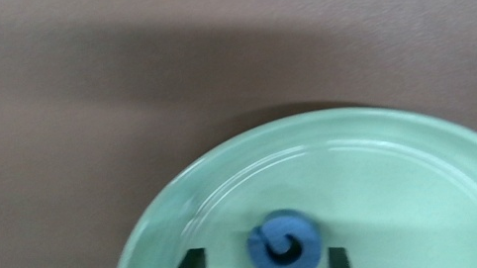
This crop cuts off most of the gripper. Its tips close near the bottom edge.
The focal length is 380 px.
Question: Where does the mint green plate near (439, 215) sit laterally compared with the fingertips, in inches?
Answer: Maybe 2.9 inches right.

